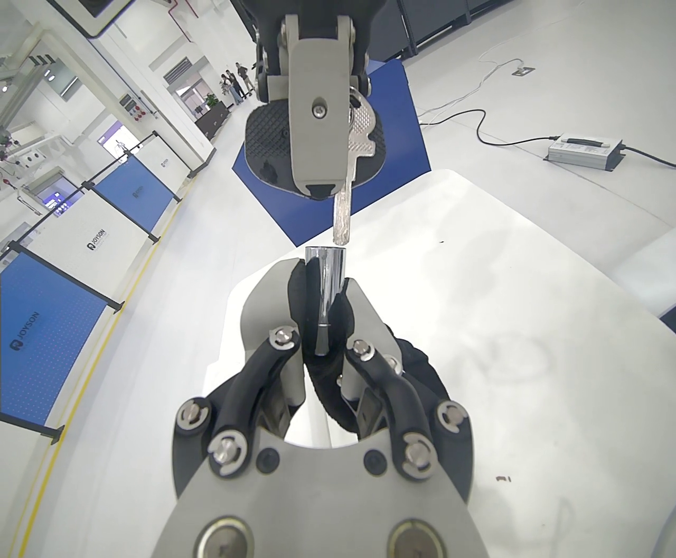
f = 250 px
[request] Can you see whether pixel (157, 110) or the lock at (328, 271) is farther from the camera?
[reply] pixel (157, 110)
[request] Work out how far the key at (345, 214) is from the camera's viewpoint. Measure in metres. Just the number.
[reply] 0.11
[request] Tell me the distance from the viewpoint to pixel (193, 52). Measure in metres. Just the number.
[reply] 5.32
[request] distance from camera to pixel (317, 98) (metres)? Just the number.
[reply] 0.08
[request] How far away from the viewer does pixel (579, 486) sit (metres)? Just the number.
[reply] 0.18
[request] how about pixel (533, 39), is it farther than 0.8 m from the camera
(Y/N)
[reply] Y
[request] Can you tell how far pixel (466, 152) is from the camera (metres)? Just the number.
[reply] 1.54
